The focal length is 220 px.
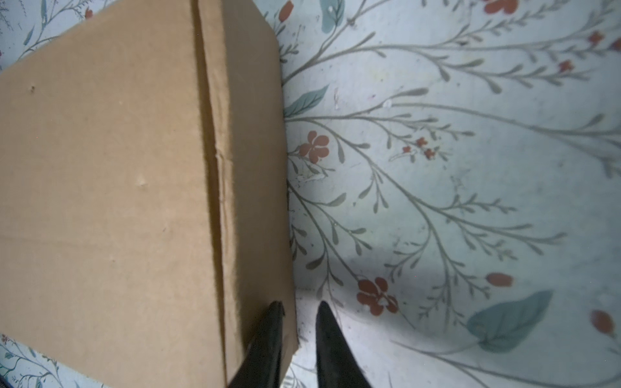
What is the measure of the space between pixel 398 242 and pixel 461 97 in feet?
0.206

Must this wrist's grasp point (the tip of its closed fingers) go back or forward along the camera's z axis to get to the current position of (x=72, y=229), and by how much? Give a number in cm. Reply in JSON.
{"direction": "forward", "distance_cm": 2.1}

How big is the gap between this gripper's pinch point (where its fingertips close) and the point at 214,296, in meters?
0.036

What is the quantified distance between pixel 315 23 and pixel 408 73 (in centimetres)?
5.1

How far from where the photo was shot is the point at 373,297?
107mm

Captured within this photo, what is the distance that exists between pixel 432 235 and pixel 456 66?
0.219 ft

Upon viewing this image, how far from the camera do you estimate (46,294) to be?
0.433ft

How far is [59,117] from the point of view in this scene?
0.114 meters

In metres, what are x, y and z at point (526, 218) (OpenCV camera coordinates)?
(0.087, 0.011, 0.084)

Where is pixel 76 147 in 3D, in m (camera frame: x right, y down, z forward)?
(-0.111, -0.019, 0.109)

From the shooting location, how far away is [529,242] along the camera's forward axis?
0.084 m

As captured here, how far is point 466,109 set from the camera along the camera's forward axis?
3.48 inches

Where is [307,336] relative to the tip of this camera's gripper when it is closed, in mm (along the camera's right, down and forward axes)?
(6, 27, 28)

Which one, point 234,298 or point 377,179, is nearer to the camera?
point 234,298

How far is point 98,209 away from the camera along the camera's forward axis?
0.342 feet

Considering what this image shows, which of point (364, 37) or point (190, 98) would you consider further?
point (364, 37)

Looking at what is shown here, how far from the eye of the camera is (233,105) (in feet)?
0.260

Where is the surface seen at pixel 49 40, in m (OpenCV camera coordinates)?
(-0.232, -0.130, 0.202)

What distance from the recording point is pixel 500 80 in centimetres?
8.4

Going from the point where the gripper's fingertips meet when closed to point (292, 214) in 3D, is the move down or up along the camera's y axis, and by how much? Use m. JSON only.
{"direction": "up", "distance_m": 0.037}

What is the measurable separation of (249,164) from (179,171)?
0.085 feet

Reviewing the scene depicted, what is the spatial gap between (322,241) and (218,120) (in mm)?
74

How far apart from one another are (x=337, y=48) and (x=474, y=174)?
0.264 feet

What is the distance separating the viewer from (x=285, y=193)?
0.117 m
